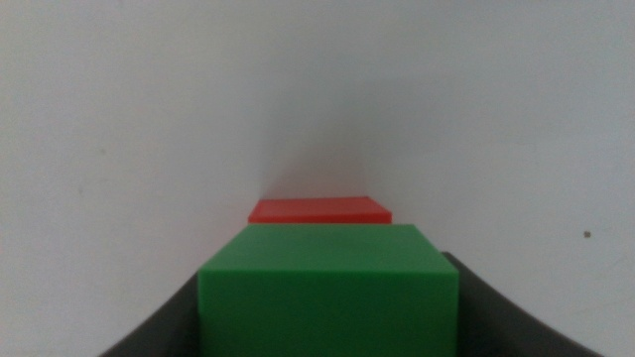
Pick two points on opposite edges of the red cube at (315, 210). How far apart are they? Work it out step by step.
True size ≈ 5.9 cm
Edge pixels: (252, 210), (389, 210)
Apparent size = 389 - 252 = 137 px
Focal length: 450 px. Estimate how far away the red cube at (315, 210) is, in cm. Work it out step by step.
Distance = focal length · true size / apparent size = 450 · 5.9 / 137 = 19.4 cm
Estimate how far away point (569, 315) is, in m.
0.213
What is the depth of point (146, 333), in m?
0.083
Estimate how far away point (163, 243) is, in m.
0.197
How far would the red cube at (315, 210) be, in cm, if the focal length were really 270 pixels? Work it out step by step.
Distance = focal length · true size / apparent size = 270 · 5.9 / 137 = 11.6 cm
